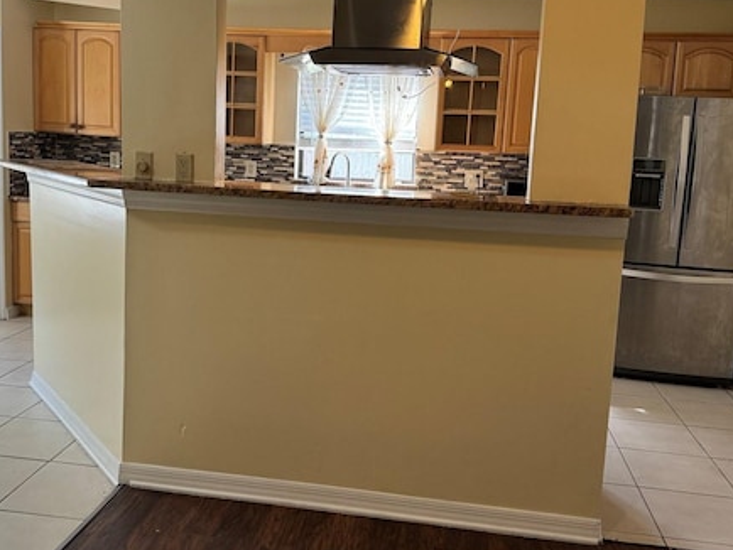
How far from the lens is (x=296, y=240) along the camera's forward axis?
8.48 feet

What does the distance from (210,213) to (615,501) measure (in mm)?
1979

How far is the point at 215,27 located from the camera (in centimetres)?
261

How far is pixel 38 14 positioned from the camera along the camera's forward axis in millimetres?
5035

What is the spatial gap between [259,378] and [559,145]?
1.42 m

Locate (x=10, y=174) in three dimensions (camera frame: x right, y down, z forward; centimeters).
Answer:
(-264, -74, 499)

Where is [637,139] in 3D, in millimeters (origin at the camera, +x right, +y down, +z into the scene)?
(1645, -833, 4324)

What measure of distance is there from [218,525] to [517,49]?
3651 millimetres

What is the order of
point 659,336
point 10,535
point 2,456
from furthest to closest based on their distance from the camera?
point 659,336, point 2,456, point 10,535

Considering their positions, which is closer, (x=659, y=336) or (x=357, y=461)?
(x=357, y=461)

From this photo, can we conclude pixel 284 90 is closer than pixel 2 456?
No

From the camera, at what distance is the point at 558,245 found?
2472mm

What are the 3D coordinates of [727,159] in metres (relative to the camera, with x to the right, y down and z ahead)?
(2.13, -0.69, 4.24)

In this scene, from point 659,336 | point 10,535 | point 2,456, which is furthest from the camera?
point 659,336

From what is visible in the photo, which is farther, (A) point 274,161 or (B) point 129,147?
(A) point 274,161

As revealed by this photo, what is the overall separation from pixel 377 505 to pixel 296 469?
1.09 ft

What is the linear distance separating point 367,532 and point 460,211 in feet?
3.97

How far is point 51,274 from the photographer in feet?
11.2

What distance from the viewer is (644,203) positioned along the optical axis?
14.5 ft

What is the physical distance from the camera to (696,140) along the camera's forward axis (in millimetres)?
4260

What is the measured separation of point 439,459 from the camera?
267 cm

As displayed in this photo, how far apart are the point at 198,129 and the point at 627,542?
7.29 feet

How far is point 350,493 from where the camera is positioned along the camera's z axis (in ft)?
8.93
